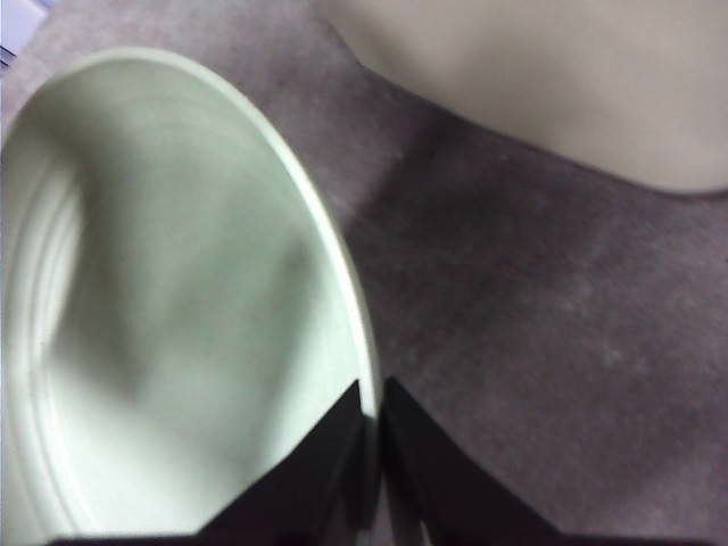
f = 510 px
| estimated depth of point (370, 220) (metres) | 0.30 |
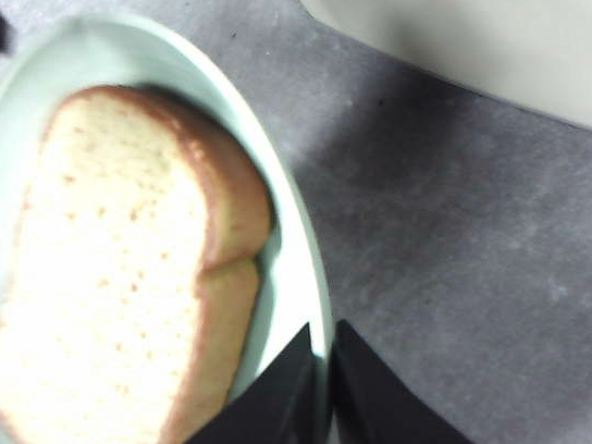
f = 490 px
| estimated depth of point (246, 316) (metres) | 0.14 |
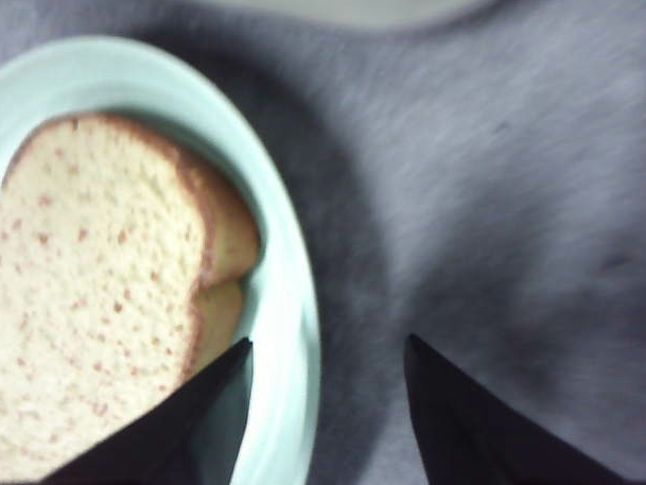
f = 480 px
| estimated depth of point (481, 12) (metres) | 0.13 |
